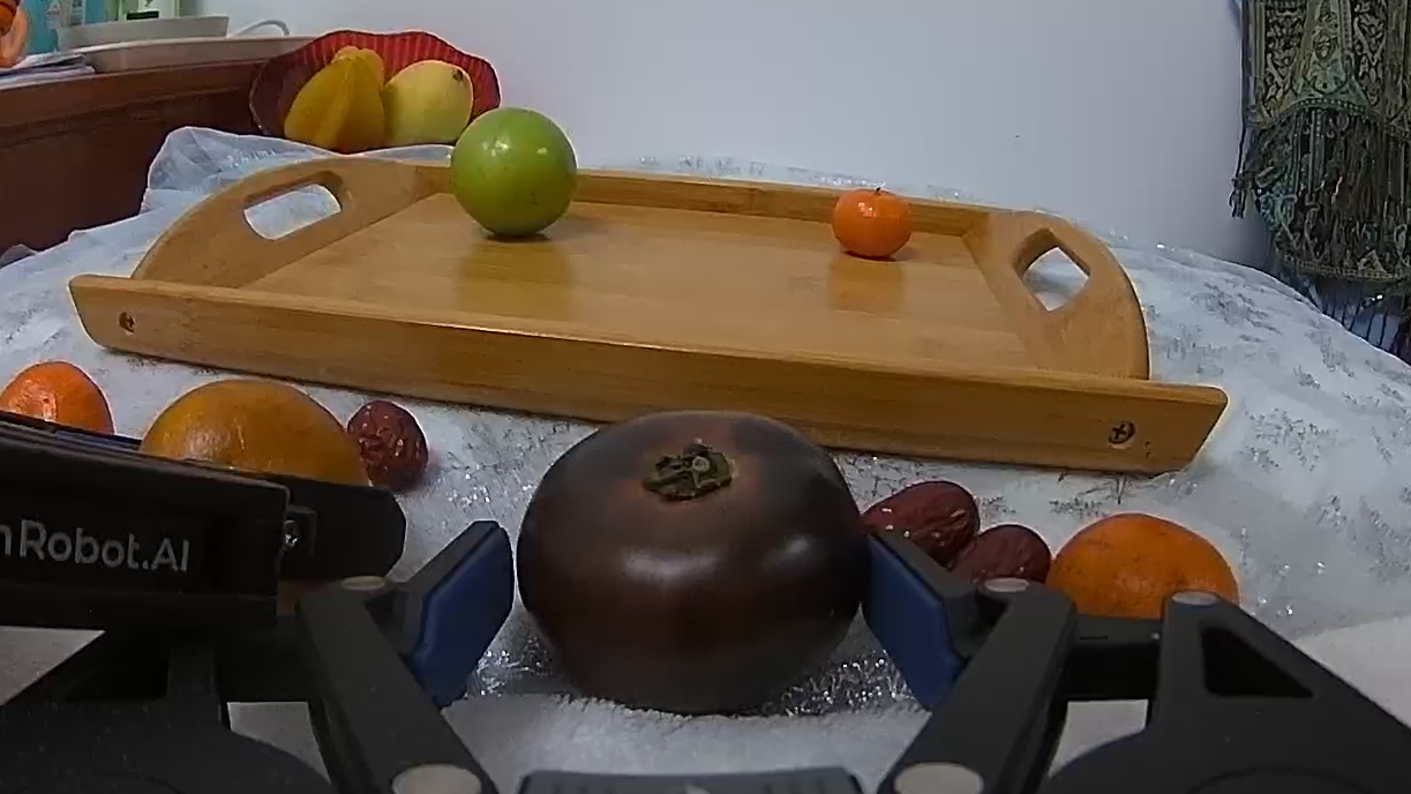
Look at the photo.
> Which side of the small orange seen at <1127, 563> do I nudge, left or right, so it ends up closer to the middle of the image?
right
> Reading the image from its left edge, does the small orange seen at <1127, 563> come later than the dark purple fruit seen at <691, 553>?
yes
